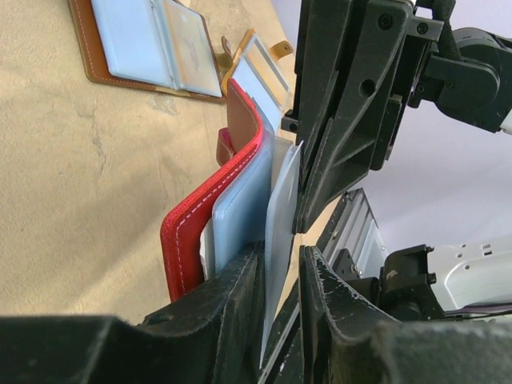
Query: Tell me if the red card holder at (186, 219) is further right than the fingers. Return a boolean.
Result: False
